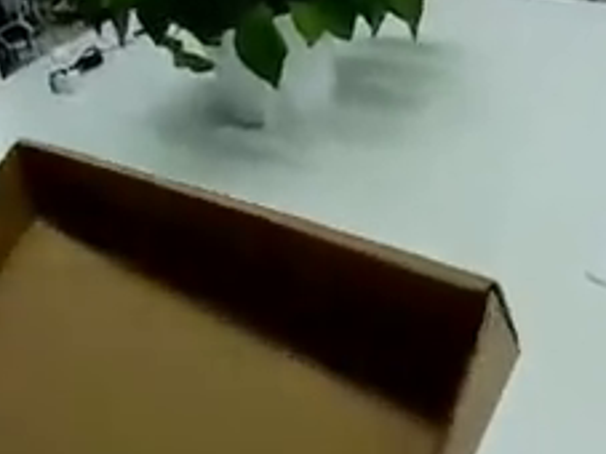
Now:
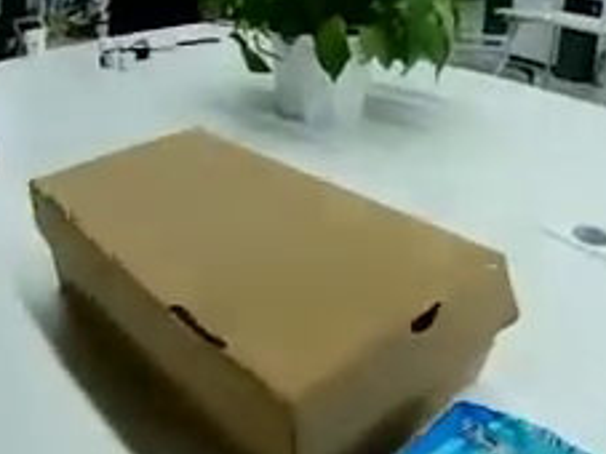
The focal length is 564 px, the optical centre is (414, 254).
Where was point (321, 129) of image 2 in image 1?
[285, 136]
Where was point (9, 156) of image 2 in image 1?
out of view
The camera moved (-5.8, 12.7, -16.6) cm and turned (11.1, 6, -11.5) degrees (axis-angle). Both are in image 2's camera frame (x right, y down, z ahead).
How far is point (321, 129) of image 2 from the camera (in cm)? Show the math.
Same point in image 1: (285, 136)
Lens distortion: small
With the camera's turn undone = (285, 136) rotated by (-11.1, -6, 11.5) degrees = (241, 215)
Shift in y = 215 − 129 = 86 px
Pixels from centre = 215 − 254 = -39 px
Depth = (focal length × move down − pixels from centre × move ahead) ÷ shift = (564 × 12.7 − (-39) × (-16.6)) ÷ 86 = (7162.8 − 647.4) ÷ 86 = 6515.4 ÷ 86 = 75.8 cm
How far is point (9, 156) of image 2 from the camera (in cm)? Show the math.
Same point in image 1: out of view, so can't triangulate
Depth ≈ 62.1 cm
